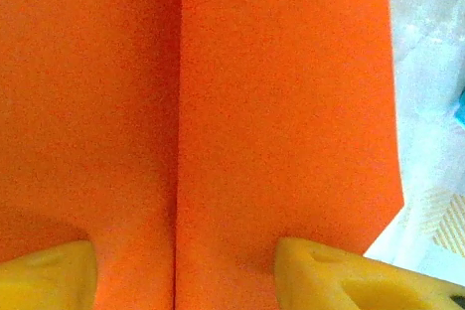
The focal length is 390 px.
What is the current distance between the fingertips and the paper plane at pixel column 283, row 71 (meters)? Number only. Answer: 0.05
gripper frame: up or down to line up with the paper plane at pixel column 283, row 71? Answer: up
